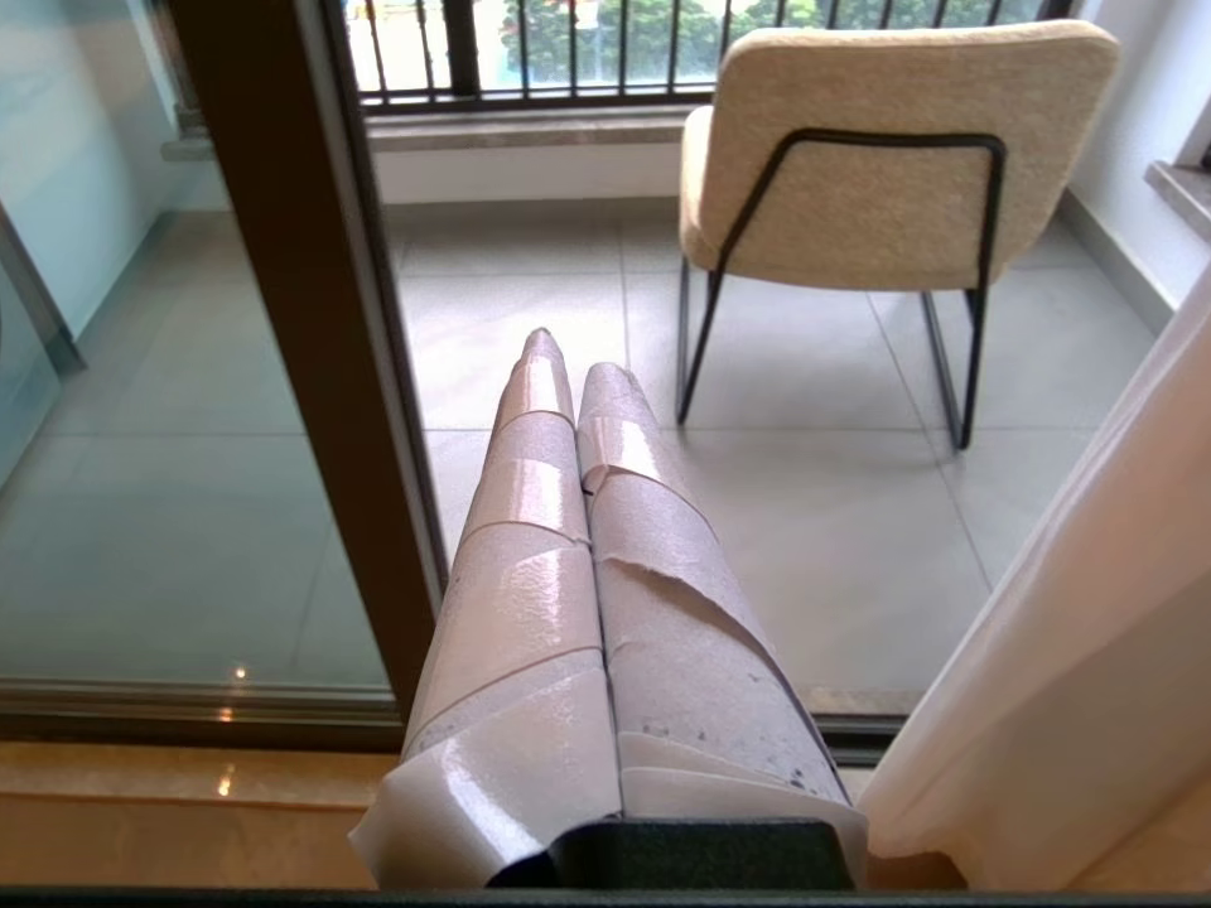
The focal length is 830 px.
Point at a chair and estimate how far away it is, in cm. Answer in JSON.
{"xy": [895, 153], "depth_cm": 121.3}
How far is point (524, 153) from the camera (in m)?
2.203
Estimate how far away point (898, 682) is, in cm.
131.0
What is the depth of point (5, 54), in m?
0.517
